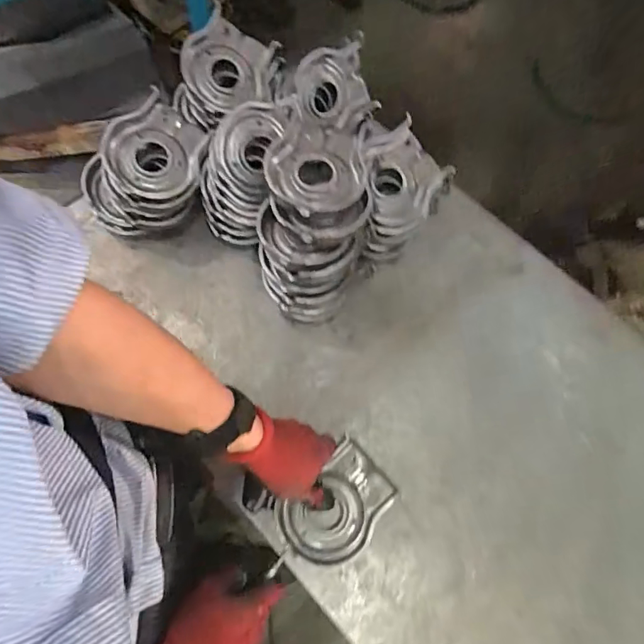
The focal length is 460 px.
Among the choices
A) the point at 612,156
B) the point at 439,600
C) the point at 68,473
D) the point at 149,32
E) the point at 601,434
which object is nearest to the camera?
the point at 68,473

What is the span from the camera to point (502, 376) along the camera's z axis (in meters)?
0.562

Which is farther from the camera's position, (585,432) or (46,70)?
(46,70)

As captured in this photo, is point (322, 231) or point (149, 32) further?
point (149, 32)

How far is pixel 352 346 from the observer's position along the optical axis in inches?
22.14

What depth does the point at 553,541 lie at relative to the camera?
491 millimetres

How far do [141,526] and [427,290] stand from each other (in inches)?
16.67

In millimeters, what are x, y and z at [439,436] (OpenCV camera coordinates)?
(137, 133, 533)

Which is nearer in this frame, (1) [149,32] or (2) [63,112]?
(2) [63,112]

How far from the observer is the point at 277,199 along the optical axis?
1.551 ft

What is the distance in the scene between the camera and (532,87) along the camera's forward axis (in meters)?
1.541

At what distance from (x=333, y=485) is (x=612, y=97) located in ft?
5.296

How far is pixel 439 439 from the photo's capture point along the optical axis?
53.2 centimetres

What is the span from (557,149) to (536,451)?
1506 mm

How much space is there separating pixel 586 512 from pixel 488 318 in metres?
0.242

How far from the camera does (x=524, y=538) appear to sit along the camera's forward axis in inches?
19.45

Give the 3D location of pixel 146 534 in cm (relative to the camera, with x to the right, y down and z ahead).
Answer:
(-13.1, 15.9, 34.2)

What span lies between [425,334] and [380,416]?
12.2 cm

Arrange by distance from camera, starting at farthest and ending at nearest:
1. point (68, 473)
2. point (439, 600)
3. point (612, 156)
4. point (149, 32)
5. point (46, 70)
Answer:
point (149, 32) > point (612, 156) > point (46, 70) > point (439, 600) > point (68, 473)

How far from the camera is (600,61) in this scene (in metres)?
1.424

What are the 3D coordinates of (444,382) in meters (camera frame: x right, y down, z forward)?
(0.150, 0.074, 0.557)

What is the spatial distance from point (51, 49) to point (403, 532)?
167.3 cm

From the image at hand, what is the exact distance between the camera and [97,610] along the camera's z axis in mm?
260
